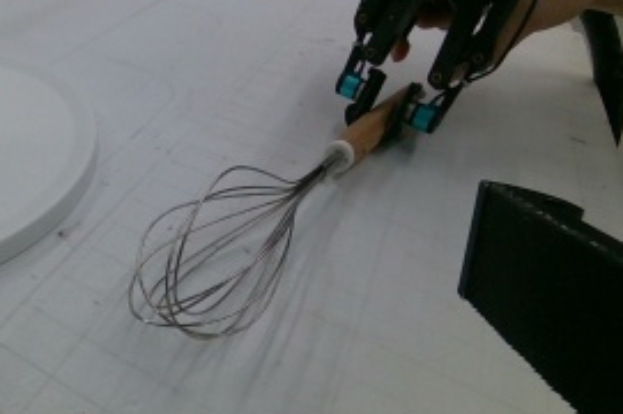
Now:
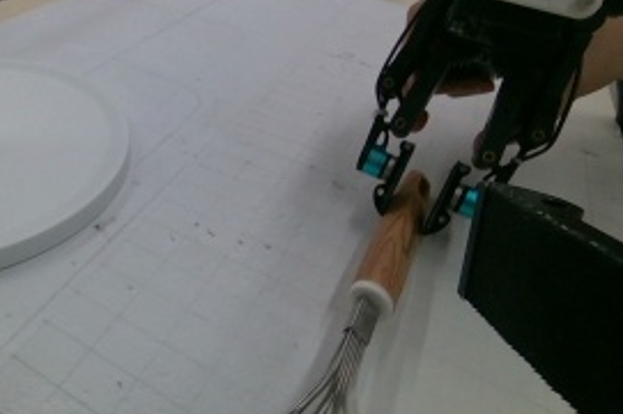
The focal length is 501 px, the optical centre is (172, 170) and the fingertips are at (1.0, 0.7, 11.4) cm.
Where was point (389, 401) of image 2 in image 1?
out of view
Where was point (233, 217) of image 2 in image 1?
[208, 218]
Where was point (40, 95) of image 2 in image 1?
out of view
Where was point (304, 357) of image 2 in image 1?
[286, 375]
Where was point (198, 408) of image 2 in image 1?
out of view
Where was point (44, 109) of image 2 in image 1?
[4, 103]
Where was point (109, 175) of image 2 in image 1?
[74, 175]
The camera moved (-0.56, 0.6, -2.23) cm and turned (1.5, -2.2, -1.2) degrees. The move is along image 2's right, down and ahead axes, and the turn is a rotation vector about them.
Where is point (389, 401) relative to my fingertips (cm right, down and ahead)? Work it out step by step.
In image 1: out of view, so can't triangulate
Depth by eye ≈ 19.6 cm
Right of the camera = (x - centre x) × depth / focal length = (389 - 172) × 19.6 / 501 = 8.5 cm
Down from the camera = (y - centre y) × depth / focal length = (401 - 170) × 19.6 / 501 = 9.0 cm
Offset = (right, down, depth) - fingertips = (8.5, 9.0, 19.6) - (1.0, 0.7, 11.4) = (7.5, 8.3, 8.2) cm
Between the fingers? no
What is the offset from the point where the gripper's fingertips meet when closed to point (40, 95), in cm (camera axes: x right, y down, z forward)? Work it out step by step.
In image 1: out of view, so can't triangulate
Depth by eye ≈ 34.8 cm
Right of the camera = (x - centre x) × depth / focal length = (40 - 172) × 34.8 / 501 = -9.2 cm
Down from the camera = (y - centre y) × depth / focal length = (95 - 170) × 34.8 / 501 = -5.2 cm
Offset = (right, down, depth) - fingertips = (-9.2, -5.2, 34.8) - (1.0, 0.7, 11.4) = (-10.2, -5.9, 23.4) cm
Between the fingers? no
